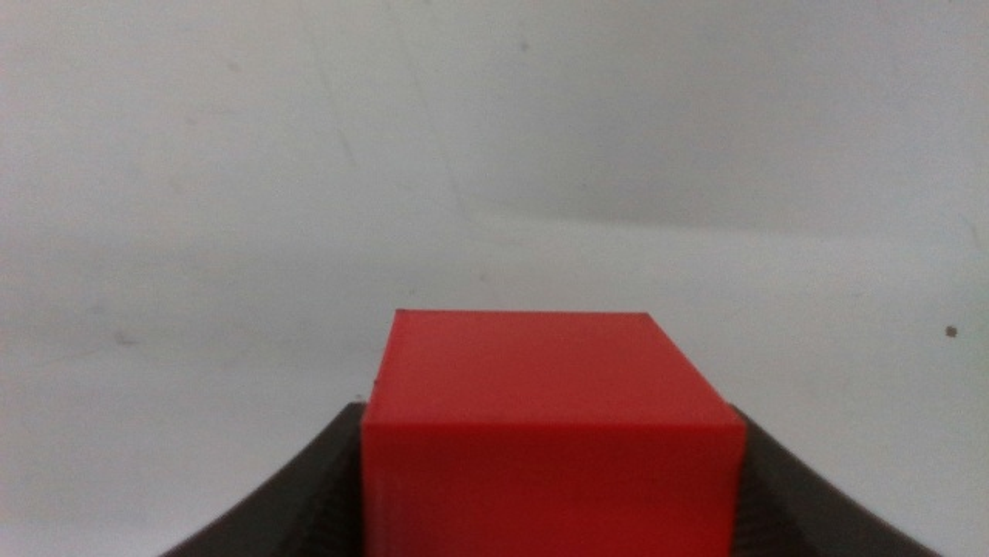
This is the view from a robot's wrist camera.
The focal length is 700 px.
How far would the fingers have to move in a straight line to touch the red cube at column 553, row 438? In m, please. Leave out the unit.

0.02

